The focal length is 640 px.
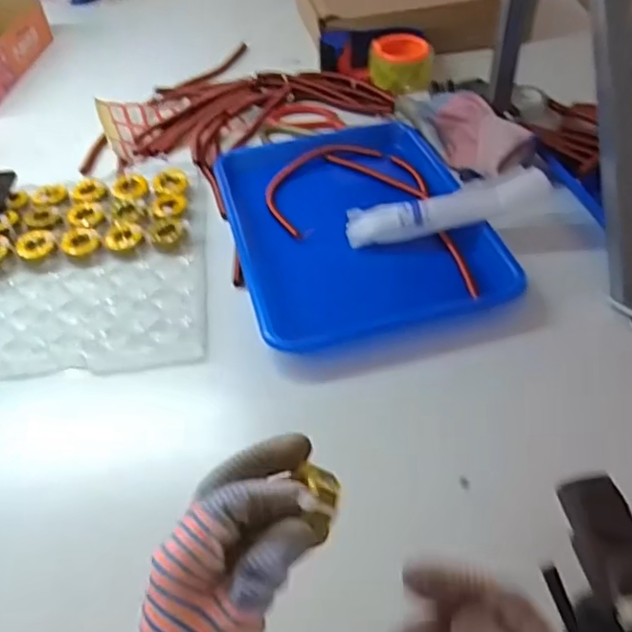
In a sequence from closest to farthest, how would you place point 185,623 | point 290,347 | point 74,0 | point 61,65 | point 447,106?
1. point 185,623
2. point 290,347
3. point 447,106
4. point 61,65
5. point 74,0

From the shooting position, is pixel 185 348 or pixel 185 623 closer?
pixel 185 623

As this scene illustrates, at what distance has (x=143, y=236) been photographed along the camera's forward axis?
675 millimetres

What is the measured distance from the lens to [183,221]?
68.1cm

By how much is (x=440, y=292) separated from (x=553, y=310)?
0.338 feet

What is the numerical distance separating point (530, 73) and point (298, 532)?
0.85m

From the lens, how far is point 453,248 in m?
0.64

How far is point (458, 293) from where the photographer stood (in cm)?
59.4

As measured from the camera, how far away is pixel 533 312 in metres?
0.58

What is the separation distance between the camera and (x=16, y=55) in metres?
0.96

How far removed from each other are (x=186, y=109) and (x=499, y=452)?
1.979 ft

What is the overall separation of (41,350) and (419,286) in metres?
0.36

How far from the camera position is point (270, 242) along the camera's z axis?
66.1 cm

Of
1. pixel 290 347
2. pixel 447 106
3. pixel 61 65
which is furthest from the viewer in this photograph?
pixel 61 65

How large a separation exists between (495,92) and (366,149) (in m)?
0.17

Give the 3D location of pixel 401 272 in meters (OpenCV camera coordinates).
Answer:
(0.085, -0.043, 0.628)

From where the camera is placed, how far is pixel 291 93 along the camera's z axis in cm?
86.4

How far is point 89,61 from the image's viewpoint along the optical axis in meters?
1.04

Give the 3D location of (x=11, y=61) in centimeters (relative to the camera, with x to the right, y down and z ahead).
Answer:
(-45.3, -37.9, 94.9)

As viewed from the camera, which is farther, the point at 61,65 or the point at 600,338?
the point at 61,65

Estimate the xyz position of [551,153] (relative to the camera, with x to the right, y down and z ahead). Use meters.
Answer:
(0.264, -0.182, 0.715)

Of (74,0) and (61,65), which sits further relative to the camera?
(74,0)

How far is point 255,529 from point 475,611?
10.7 centimetres
